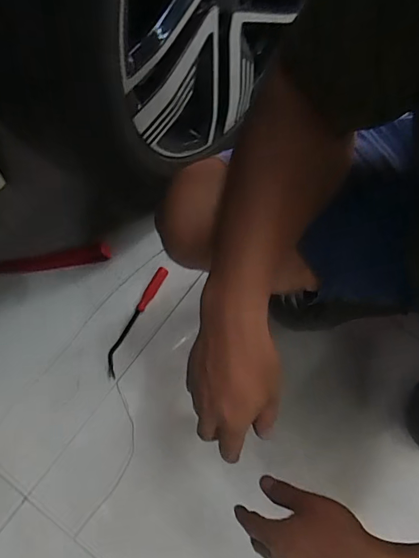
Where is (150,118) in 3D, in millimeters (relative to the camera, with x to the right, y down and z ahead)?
(-83, -228, 605)

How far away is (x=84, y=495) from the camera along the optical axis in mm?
644

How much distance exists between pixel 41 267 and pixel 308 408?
21.92 inches

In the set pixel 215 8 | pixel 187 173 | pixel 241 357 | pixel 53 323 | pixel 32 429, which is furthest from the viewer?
pixel 53 323

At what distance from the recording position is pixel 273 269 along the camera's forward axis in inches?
14.02

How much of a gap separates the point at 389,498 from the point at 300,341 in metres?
0.280

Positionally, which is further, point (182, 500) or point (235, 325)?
point (182, 500)

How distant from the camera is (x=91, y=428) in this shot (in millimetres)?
691

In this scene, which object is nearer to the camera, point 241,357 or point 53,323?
point 241,357

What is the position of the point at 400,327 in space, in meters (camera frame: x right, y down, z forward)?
(0.345, 0.089, 0.752)

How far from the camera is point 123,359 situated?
0.741 metres

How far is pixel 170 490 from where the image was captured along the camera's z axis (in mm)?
656

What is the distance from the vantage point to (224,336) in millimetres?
350

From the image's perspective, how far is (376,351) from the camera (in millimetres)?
744

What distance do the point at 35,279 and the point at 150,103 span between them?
16.00 inches

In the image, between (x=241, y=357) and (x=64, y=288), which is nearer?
(x=241, y=357)

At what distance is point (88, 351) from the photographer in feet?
2.455

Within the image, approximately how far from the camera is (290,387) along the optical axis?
2.371ft

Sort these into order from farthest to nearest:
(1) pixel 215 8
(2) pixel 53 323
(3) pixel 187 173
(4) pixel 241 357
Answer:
(2) pixel 53 323, (1) pixel 215 8, (3) pixel 187 173, (4) pixel 241 357

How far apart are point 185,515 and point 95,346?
0.319 m

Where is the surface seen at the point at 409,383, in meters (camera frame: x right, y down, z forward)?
(0.345, 0.181, 0.717)

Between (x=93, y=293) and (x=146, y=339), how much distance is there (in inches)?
5.47

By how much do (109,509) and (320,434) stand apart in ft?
1.171
